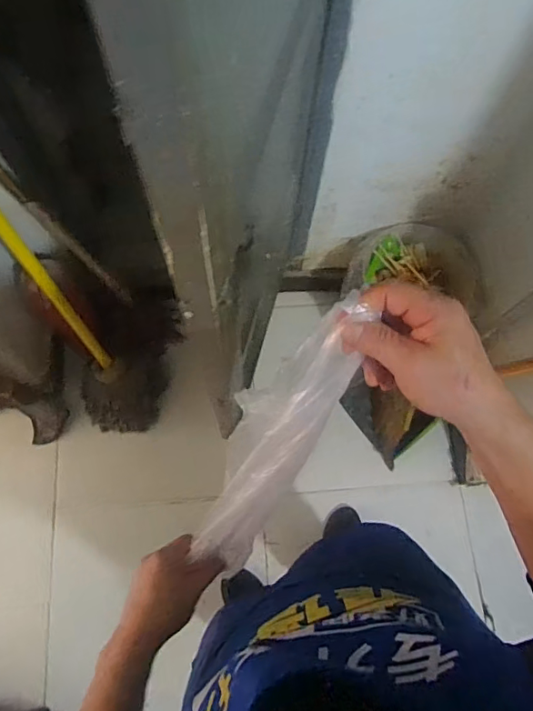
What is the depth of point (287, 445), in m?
0.474
